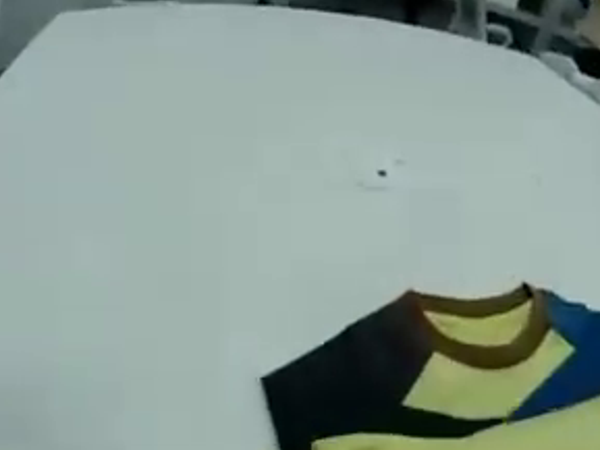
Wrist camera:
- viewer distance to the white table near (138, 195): 35.9 centimeters.
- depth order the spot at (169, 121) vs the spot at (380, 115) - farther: The spot at (380, 115).
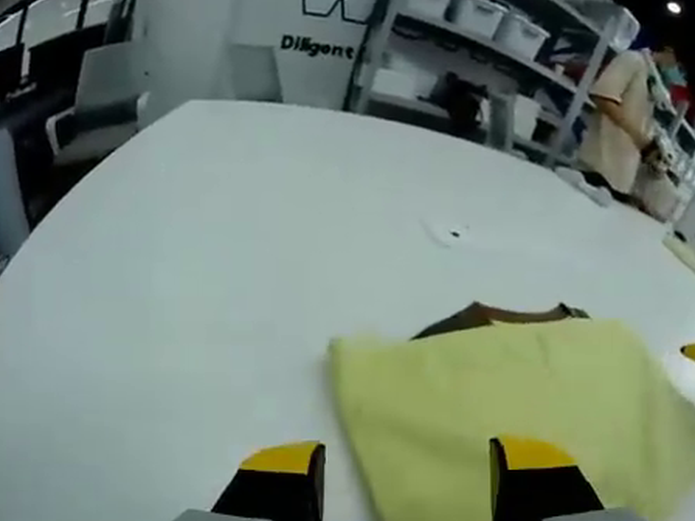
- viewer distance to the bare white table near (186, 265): 23.8 centimeters.
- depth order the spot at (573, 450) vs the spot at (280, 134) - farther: The spot at (280, 134).
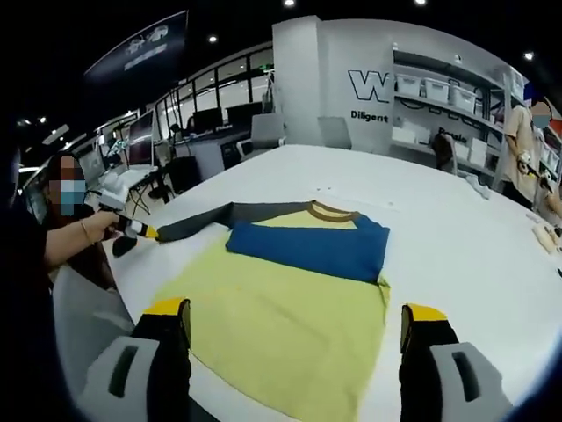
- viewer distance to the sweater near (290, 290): 28.1 centimeters.
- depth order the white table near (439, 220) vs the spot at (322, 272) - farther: The white table near (439, 220).
